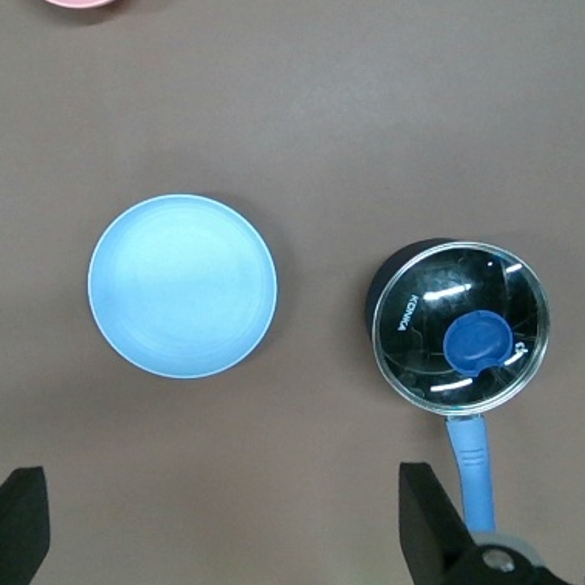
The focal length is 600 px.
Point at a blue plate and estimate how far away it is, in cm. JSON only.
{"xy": [182, 275], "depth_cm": 65.5}
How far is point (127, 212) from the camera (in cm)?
62.3
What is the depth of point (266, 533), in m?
0.693
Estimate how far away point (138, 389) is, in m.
0.671
